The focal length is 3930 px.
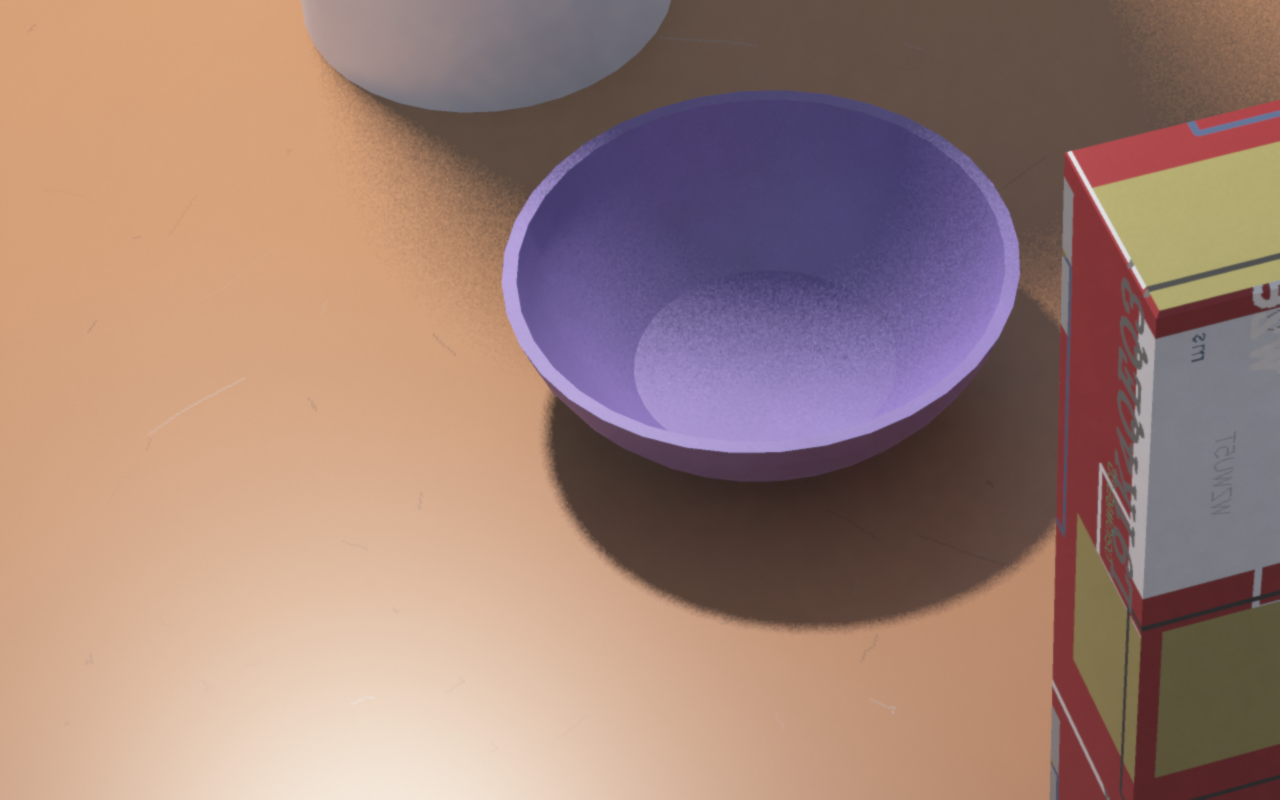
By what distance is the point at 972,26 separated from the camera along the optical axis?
906 millimetres

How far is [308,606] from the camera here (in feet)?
2.609

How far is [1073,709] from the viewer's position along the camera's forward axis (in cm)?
68.3

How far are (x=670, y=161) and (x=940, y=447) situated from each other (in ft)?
0.289

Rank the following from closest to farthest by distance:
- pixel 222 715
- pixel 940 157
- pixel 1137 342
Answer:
pixel 1137 342 → pixel 222 715 → pixel 940 157

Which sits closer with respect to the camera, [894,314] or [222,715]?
[222,715]

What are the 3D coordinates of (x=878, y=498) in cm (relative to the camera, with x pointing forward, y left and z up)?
(80.6, -4.9, -2.0)

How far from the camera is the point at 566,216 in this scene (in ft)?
2.731

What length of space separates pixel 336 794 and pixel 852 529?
120 mm

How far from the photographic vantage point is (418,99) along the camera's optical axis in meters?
0.896

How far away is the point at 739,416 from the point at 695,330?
0.089ft

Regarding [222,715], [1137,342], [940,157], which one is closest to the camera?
[1137,342]

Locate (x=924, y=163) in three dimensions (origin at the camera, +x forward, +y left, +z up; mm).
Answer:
(833, -60, 50)

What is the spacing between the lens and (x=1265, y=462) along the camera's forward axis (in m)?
0.606

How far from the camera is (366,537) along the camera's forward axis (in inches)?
31.79

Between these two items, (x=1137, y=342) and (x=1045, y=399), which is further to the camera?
(x=1045, y=399)

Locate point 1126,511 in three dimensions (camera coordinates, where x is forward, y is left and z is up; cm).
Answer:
(61.8, -7.6, -1.8)

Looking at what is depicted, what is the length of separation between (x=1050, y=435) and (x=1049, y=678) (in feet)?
0.214

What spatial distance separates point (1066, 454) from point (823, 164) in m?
0.212

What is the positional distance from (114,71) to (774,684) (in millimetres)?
243

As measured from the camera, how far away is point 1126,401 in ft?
1.977

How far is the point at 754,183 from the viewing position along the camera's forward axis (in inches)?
33.44

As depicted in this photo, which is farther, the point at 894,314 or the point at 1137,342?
the point at 894,314
